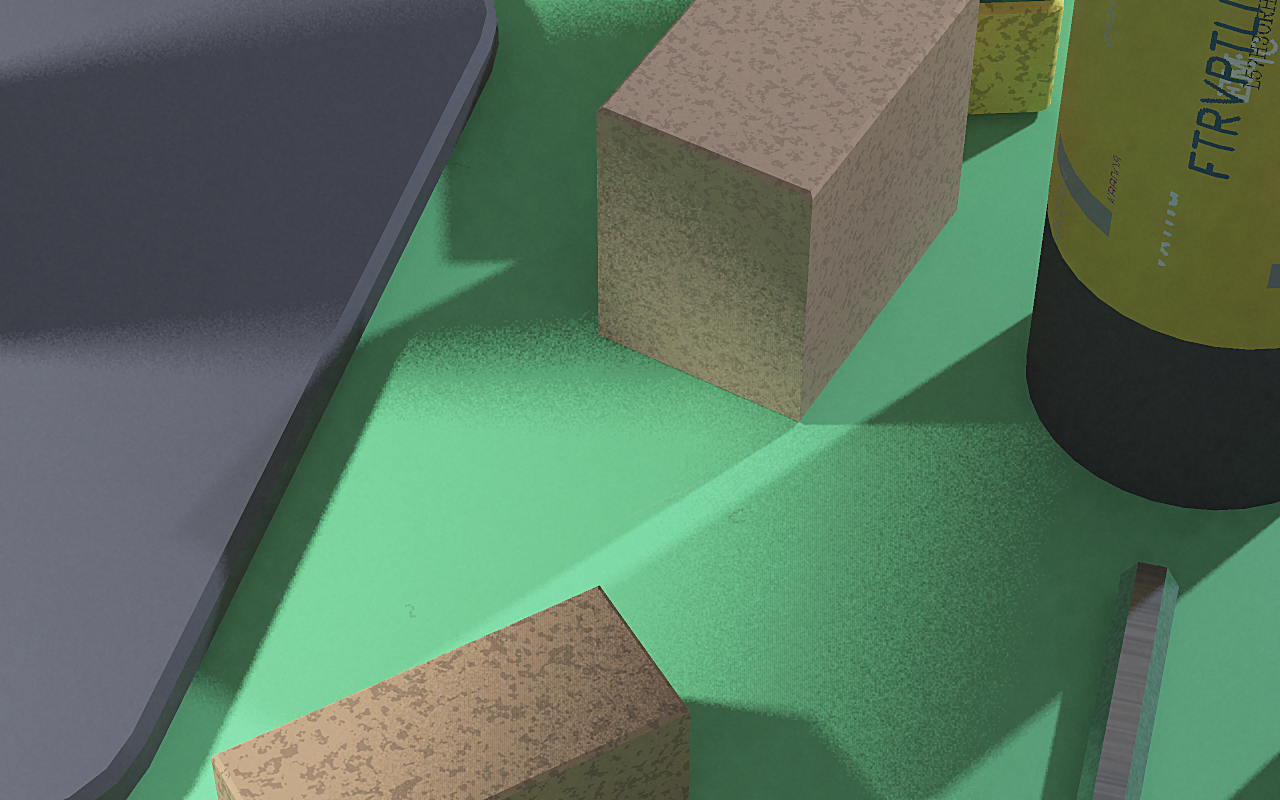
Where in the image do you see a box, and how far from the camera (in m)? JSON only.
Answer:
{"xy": [778, 183], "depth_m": 0.510}

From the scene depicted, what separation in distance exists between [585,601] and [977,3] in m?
0.132

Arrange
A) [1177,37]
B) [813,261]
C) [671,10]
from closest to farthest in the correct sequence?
[1177,37] < [813,261] < [671,10]

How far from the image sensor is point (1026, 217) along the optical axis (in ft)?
1.912

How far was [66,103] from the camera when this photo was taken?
58.8 cm

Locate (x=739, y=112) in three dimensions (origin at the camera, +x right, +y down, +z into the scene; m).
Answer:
(0.016, -0.047, 0.521)

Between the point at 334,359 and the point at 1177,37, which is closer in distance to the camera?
the point at 1177,37

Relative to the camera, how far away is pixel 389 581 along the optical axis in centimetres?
52.5

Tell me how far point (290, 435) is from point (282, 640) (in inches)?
1.48

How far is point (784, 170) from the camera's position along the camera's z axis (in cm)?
51.1

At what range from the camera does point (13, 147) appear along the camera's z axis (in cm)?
58.0

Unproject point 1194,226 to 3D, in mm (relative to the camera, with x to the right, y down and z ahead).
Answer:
(85, -27, 489)

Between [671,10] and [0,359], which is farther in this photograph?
[671,10]

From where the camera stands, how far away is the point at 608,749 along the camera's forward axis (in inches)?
18.53

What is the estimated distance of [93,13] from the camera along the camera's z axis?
605 millimetres

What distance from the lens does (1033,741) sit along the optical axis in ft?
1.653

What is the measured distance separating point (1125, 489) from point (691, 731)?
0.090m

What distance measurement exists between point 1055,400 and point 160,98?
0.176 metres
